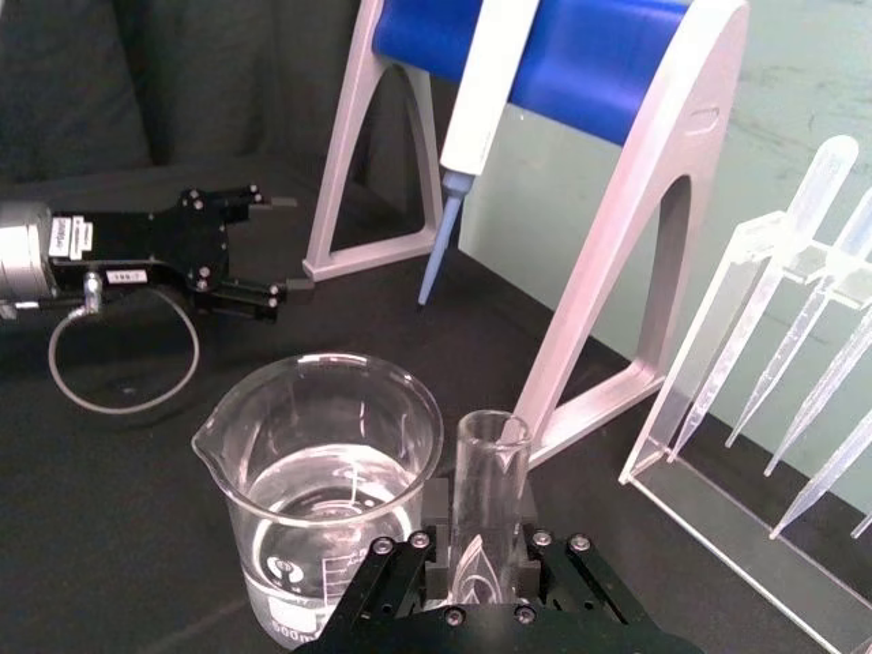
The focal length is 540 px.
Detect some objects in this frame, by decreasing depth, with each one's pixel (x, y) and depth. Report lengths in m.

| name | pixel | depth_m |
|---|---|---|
| clear acrylic rack | [824, 605] | 0.301 |
| glass beaker | [315, 458] | 0.279 |
| plastic transfer pipette | [818, 487] | 0.275 |
| white pipette | [830, 384] | 0.257 |
| plastic transfer pipette | [831, 164] | 0.228 |

